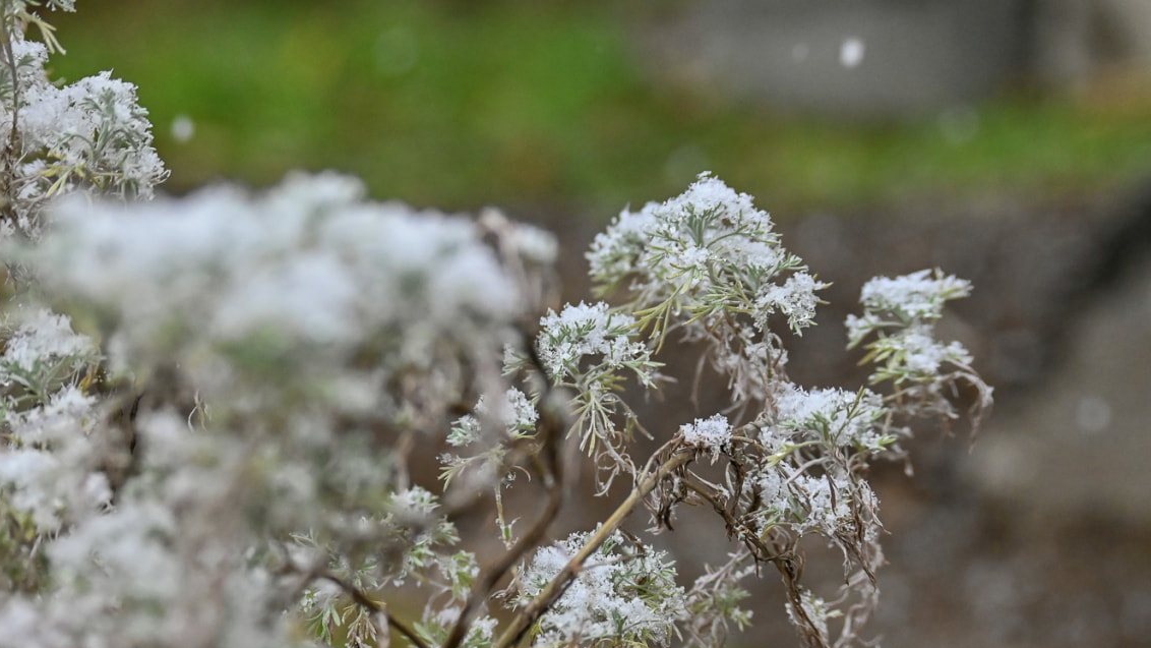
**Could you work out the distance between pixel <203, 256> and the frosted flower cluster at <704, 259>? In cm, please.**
~13.0cm

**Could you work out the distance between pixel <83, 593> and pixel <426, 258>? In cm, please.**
~8.0cm

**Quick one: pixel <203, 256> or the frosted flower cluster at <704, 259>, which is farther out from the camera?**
The frosted flower cluster at <704, 259>

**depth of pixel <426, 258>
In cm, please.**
~23.2cm

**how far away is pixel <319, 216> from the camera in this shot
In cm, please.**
~23.3cm

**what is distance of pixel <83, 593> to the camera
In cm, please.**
~25.9cm

